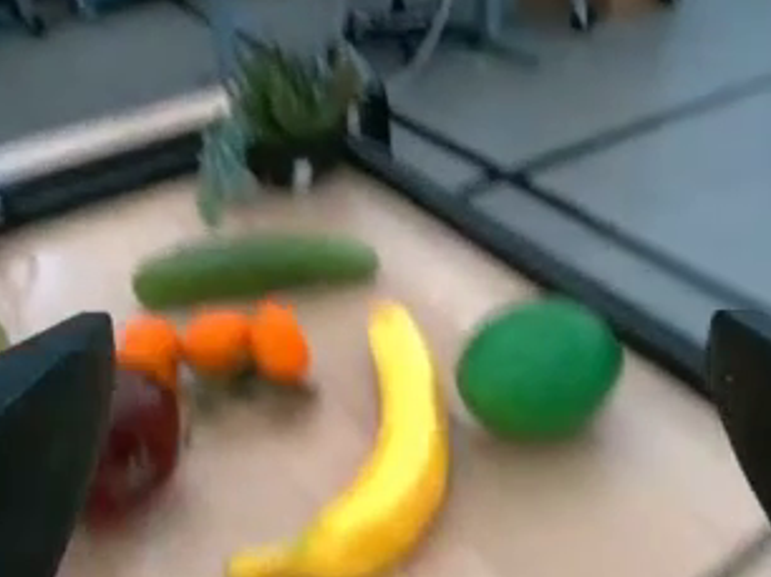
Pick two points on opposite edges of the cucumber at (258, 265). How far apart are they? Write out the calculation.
True span ≈ 16.1 cm
Opposite edges: (133, 280), (373, 252)
Span in pixels = √((373 − 133)² + (280 − 252)²) = 242 px
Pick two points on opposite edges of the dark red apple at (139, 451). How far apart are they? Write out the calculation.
True span ≈ 6.1 cm
Opposite edges: (125, 514), (155, 382)
Span in pixels = √((155 − 125)² + (514 − 382)²) = 135 px
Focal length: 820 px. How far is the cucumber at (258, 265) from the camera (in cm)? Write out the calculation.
Distance = focal length × true span ÷ span in pixels = 820 × 16.1 ÷ 242 = 54.6 cm
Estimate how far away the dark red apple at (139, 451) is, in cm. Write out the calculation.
Distance = focal length × true span ÷ span in pixels = 820 × 6.1 ÷ 135 = 37.1 cm
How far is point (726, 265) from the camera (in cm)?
196.4
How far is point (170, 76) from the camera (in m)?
3.410
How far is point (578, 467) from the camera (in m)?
0.399
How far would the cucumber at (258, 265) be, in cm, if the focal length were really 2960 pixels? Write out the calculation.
Distance = focal length × true span ÷ span in pixels = 2960 × 16.1 ÷ 242 = 196.9 cm
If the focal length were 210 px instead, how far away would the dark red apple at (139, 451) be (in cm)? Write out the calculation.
Distance = focal length × true span ÷ span in pixels = 210 × 6.1 ÷ 135 = 9.5 cm
